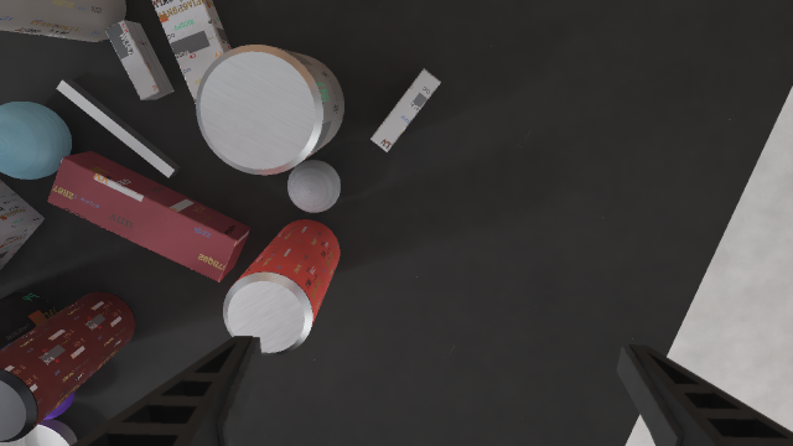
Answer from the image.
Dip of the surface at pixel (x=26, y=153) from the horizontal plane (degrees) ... 35
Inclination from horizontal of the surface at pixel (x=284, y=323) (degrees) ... 0
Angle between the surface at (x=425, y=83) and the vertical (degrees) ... 90
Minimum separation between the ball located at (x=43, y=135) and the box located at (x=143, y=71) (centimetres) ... 6
